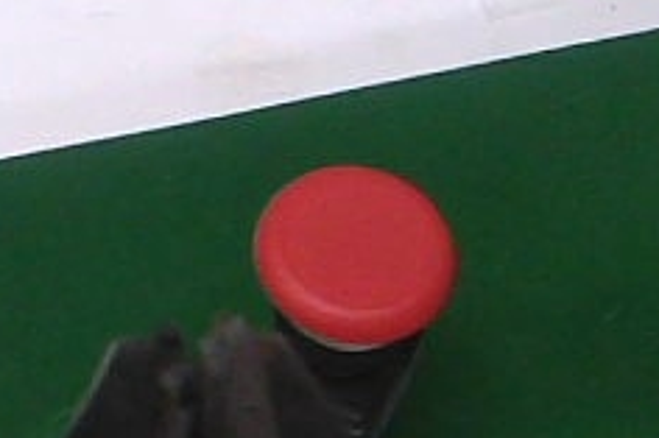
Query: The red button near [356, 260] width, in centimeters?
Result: 3.6
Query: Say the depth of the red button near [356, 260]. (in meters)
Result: 0.244
